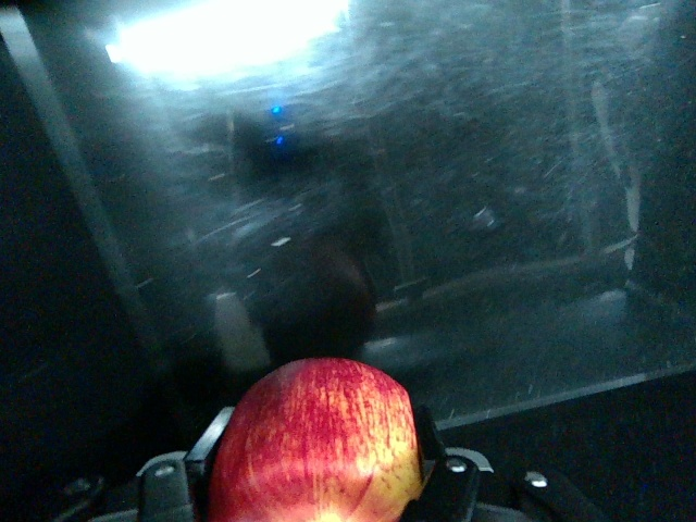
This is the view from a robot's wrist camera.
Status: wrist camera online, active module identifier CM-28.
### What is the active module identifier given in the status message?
The active module identifier is CM-28.

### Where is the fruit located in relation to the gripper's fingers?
Between the gripper's fingers

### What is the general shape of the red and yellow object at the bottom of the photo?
Rounded

### What's the distance to the point at (604, 200) from the camera position, in cm?
17.7

### How far back from the lens is the apple near (315, 442), in cm?
11.3

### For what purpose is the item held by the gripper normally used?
Eating as food

